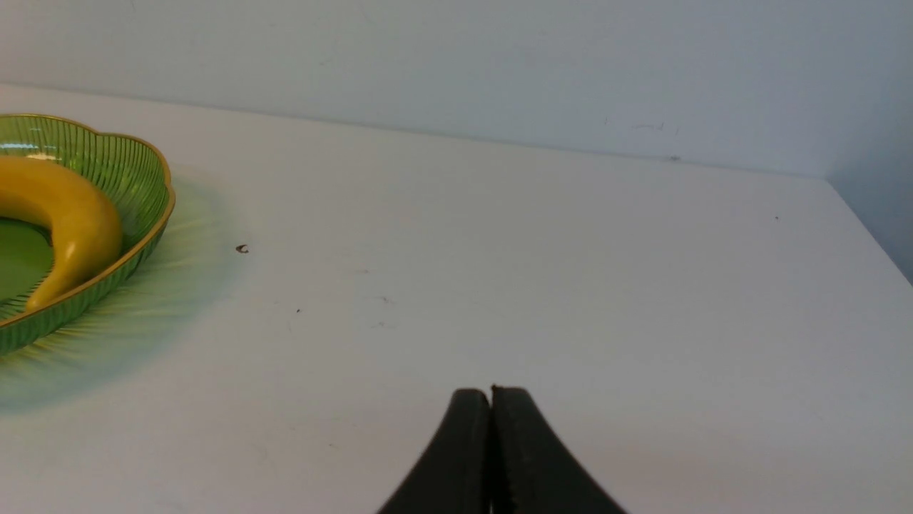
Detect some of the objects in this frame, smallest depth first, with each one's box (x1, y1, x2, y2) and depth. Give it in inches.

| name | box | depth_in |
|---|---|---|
| yellow banana | [0, 156, 123, 312] | 13.7 |
| green bowl | [0, 114, 175, 356] | 16.5 |

